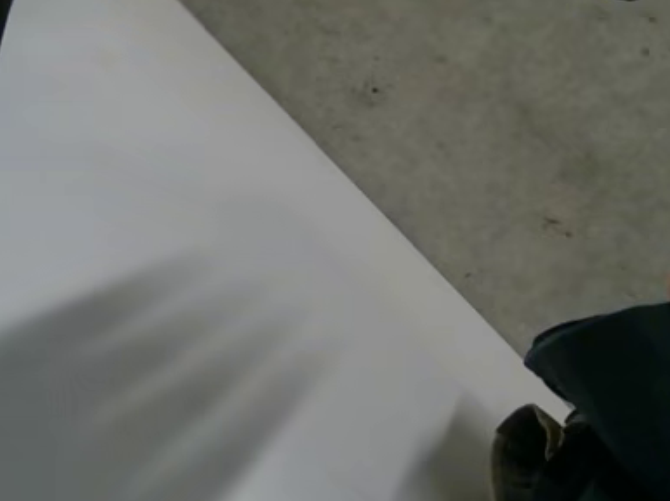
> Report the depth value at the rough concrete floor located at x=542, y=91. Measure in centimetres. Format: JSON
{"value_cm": 60.2}
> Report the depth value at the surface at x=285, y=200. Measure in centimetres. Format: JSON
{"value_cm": 48.8}
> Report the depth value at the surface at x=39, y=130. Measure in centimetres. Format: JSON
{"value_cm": 31.7}
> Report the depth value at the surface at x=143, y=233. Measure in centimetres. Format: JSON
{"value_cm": 32.2}
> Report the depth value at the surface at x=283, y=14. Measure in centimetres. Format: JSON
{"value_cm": 65.3}
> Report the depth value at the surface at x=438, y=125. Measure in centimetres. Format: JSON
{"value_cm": 63.4}
